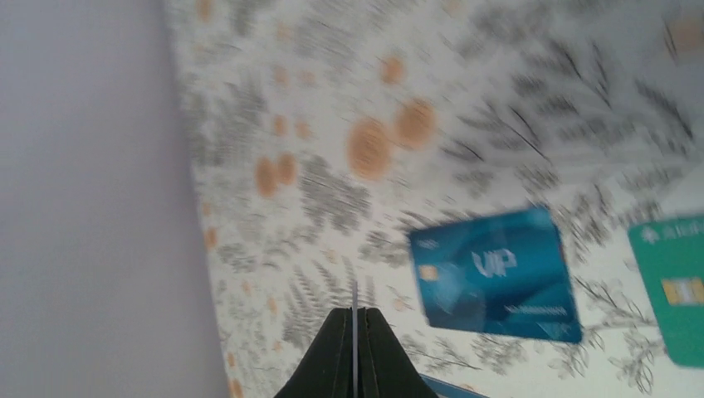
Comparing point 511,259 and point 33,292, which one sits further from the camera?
point 33,292

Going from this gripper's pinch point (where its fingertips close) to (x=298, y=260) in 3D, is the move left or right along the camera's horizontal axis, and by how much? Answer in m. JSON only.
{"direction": "left", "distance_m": 0.051}

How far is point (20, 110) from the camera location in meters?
0.422

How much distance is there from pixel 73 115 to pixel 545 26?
537mm

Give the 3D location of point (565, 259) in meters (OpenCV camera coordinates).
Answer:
(0.094, 0.025, 0.156)

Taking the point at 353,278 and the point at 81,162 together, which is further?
the point at 81,162

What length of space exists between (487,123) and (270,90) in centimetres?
21.6

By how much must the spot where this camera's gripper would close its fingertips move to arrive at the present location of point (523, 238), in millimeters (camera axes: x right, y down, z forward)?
(79, -17, 74)

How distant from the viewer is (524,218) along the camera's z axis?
168 millimetres

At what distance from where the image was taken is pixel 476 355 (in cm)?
19.5

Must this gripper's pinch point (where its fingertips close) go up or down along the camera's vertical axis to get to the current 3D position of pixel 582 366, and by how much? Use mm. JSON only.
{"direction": "down", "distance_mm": 39}

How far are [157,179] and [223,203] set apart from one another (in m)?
0.144

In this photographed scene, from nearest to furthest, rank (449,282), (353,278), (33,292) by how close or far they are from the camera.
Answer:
1. (449,282)
2. (353,278)
3. (33,292)

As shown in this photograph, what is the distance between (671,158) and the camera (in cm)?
12.7

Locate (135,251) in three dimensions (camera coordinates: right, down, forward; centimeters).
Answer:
(-29.3, 6.7, 47.6)

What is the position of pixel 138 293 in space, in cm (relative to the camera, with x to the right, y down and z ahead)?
(-28.7, 12.1, 47.1)

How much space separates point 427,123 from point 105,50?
1.661 feet

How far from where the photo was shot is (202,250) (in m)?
0.530

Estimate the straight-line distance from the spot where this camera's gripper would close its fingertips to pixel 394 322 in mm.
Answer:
154

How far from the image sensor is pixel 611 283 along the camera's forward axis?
145mm

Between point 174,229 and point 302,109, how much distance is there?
0.328m

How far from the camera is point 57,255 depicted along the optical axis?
42.5 cm

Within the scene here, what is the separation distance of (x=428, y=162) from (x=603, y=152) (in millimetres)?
86

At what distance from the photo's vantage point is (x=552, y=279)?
0.529ft

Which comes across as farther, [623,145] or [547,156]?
[547,156]

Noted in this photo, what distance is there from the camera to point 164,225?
0.503 m

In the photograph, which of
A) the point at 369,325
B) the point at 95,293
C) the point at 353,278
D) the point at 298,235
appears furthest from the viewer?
the point at 95,293
